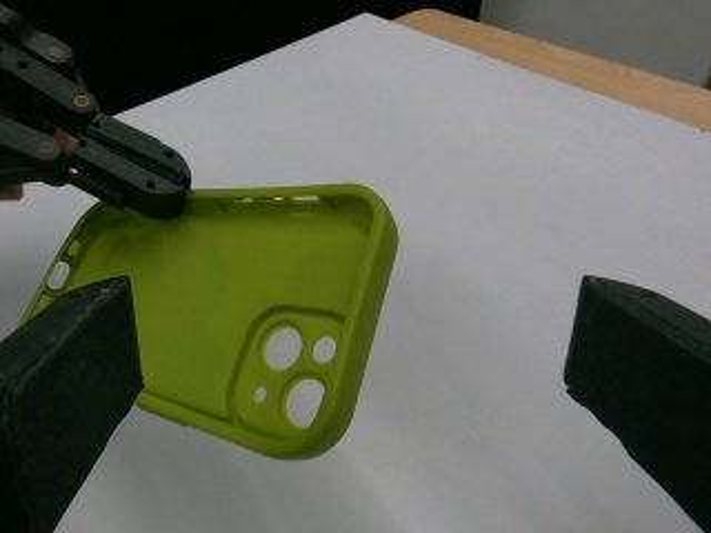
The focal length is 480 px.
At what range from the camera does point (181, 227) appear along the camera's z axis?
177 millimetres

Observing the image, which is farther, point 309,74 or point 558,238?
point 309,74

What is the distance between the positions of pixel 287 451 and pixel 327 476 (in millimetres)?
121

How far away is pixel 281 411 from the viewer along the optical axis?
0.411 ft

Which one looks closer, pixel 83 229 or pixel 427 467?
pixel 83 229

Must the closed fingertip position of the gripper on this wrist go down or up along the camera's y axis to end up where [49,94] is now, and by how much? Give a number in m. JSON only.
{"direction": "up", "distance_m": 0.067}

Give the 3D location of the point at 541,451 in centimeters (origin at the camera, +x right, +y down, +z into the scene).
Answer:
(8.2, 8.3, 22.3)

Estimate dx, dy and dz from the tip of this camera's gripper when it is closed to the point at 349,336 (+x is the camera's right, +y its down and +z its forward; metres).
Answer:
(0.000, 0.010, 0.004)

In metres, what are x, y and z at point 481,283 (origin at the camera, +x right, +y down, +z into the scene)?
(0.073, 0.010, 0.294)

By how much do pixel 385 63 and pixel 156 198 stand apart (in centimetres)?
41.1

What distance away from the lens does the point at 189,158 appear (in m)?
0.421

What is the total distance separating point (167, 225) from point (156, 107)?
37.7 centimetres

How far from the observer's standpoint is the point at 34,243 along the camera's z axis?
35.6cm

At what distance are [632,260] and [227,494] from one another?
0.257 metres

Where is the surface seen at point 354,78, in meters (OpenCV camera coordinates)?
(-0.002, -0.192, 0.494)

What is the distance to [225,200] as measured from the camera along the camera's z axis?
164 millimetres

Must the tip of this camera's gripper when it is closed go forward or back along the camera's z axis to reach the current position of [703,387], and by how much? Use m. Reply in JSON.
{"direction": "back", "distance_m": 0.042}

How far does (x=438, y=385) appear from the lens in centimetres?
25.0

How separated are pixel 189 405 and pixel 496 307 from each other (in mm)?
192

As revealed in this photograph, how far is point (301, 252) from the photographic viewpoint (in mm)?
146

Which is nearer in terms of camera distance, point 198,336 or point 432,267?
point 198,336

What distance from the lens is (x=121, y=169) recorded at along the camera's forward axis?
0.520 feet

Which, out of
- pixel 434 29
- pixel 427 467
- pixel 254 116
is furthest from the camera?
pixel 434 29

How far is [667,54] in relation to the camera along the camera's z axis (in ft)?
4.374

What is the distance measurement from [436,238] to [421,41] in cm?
31.9

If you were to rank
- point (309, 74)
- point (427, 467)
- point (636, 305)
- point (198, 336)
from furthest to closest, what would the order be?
point (309, 74), point (427, 467), point (198, 336), point (636, 305)

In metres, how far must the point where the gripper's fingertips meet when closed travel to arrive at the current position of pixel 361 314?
0.010
